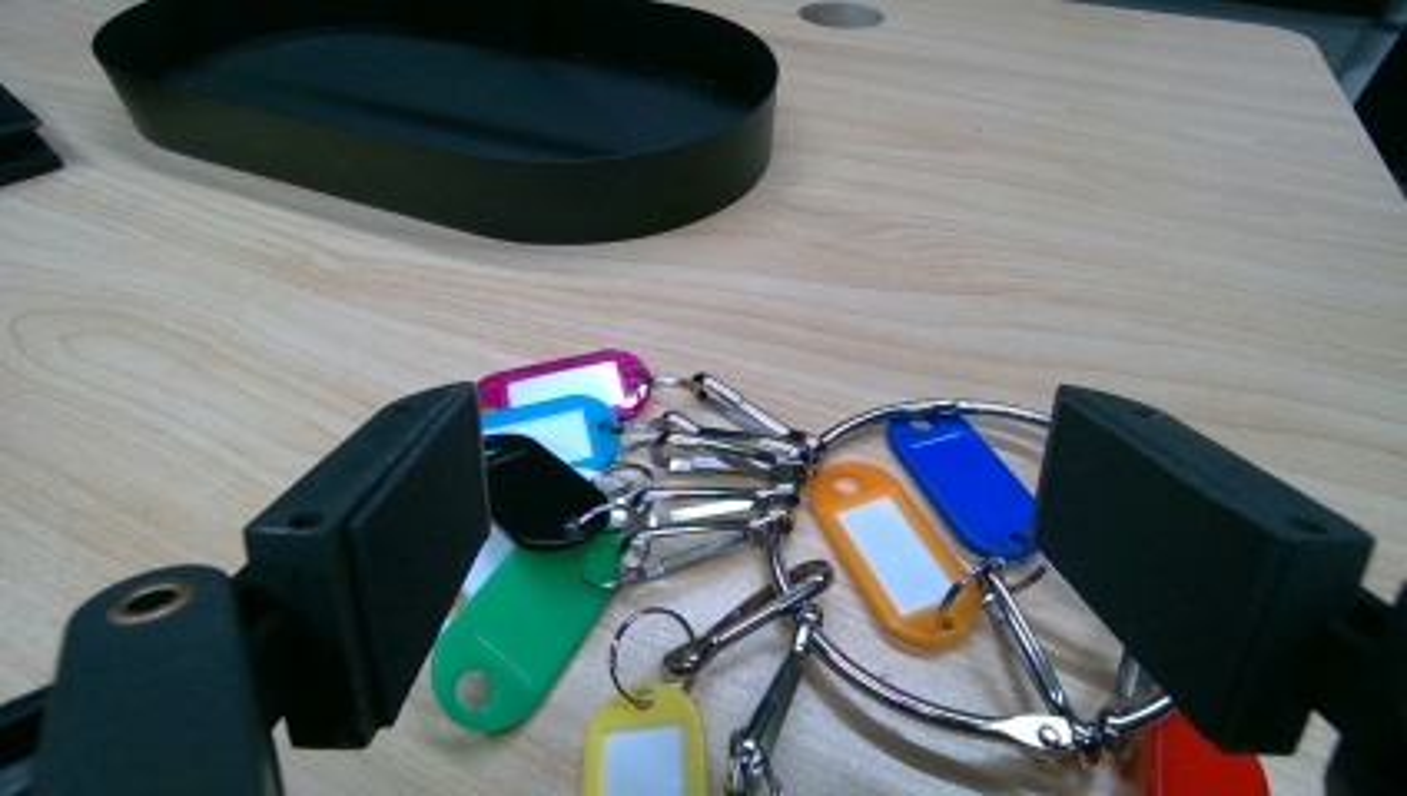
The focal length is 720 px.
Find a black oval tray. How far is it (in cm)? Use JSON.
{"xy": [499, 190], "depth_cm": 22.9}
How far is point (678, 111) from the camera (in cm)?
31.3
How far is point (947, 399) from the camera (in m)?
0.191
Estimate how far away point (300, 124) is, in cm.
24.4
